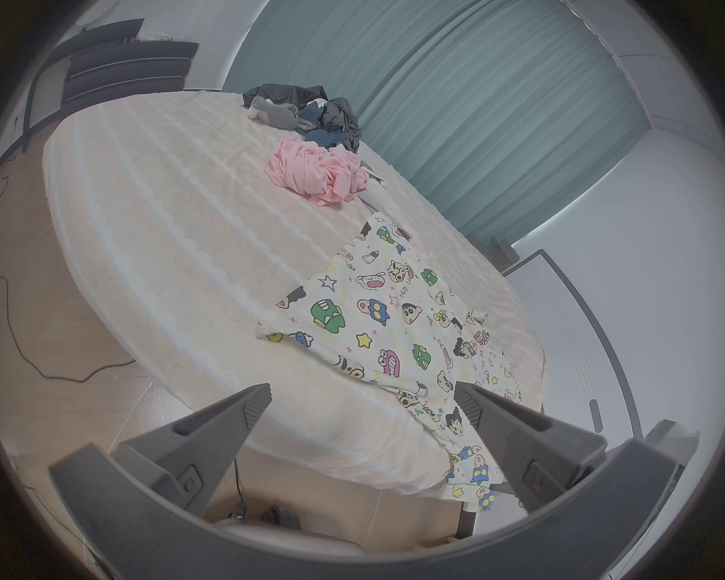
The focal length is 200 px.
### How far does the spot at pixel (520, 178) lie from the point of view of this shot in centimeters?
117.6

### How far does the spot at pixel (342, 448) lie from the point of view of this shot in centimeters?
18.9

### How far does the spot at pixel (214, 300) lie from the point of view of this shot in centimeters?
17.8

### How far does the spot at pixel (505, 235) lie from the point of view of this shot in centimeters?
158.1

